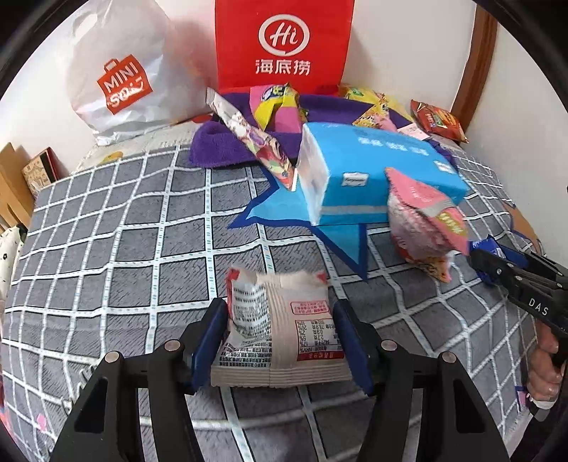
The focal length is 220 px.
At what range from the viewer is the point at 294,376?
89 mm

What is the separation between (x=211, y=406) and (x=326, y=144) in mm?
184

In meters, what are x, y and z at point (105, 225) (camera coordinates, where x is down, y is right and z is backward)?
(-0.021, -0.170, -0.163)

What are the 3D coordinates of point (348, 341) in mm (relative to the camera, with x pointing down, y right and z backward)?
(41, 29, -85)

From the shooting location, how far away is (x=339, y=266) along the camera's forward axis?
152 millimetres

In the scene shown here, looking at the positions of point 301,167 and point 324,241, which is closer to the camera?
point 324,241

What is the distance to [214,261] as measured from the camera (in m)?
0.149

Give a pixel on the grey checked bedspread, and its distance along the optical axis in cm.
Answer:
(124, 231), 15.9 cm

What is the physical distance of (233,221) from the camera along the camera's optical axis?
17.3 centimetres

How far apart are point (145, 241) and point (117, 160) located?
0.531 feet

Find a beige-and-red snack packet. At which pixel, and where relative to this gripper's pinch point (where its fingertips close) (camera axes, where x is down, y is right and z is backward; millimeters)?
(280,331), offset (3, 1, 38)

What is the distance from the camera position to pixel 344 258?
6.16 inches

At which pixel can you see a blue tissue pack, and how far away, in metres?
(369,171), 0.134 metres

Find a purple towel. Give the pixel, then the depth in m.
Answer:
(220, 142), 0.189 m

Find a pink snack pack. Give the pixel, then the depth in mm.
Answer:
[422,220], 109 mm

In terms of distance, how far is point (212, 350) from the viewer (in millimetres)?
81

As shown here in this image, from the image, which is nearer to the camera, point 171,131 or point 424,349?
point 424,349

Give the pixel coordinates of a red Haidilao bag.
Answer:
(284,43)

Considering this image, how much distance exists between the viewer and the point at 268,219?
173 millimetres

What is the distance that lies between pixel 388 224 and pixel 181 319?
0.183m

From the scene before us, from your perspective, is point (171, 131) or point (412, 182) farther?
point (171, 131)

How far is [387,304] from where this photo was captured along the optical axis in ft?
0.440

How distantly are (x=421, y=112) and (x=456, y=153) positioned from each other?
0.558ft
